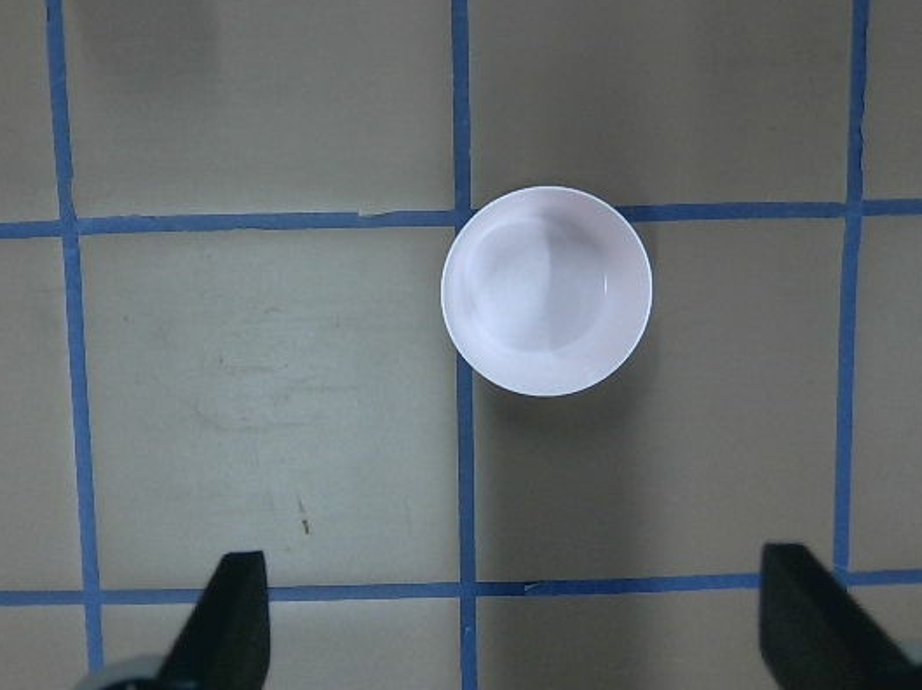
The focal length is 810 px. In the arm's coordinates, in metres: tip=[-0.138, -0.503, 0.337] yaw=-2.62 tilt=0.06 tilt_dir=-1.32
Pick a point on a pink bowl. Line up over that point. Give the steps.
Pink bowl: pixel (546, 290)
Going straight down, the gripper lands at: (463, 347)
Error right in the picture ≈ 0.052 m
Error up in the picture ≈ 0.029 m
Picture right, in the arm's axes = (cos(yaw), sin(yaw)) = (cos(-2.62), sin(-2.62)) = (-0.867, -0.498)
Picture up, in the arm's axes = (-sin(yaw), cos(yaw)) = (0.498, -0.867)
Move = error right × picture right + error up × picture up = 0.052 × (-0.867, -0.498) + 0.029 × (0.498, -0.867) = (-0.031, -0.051) m
New position = tip + move = (-0.138, -0.503) + (-0.031, -0.051) = (-0.169, -0.554) m
Length of the move = √((-0.031)² + (-0.051)²) = 0.060 m
Lined up before moving (within 0.02 m)? 0.060 ≥ 0.02, so no
